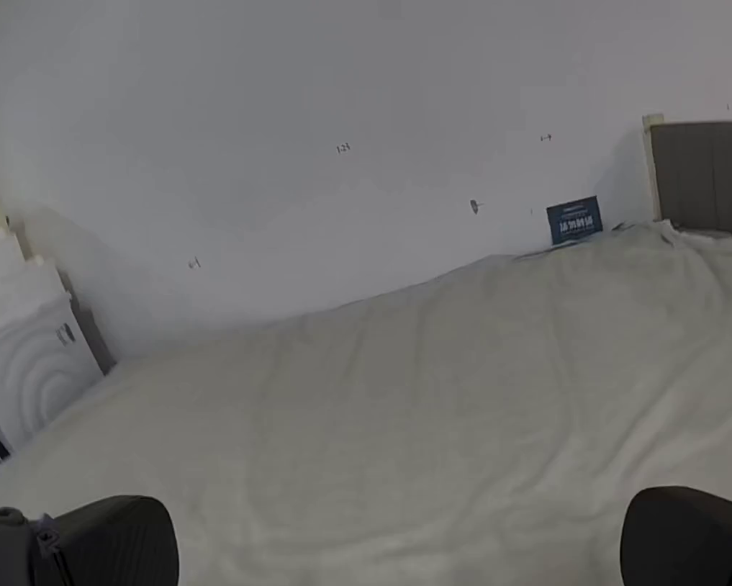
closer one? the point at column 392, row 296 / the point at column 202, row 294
The point at column 392, row 296
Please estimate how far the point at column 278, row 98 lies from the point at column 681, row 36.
53.1 in
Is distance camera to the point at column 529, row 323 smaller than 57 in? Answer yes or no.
Yes
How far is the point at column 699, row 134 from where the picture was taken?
27.7 in
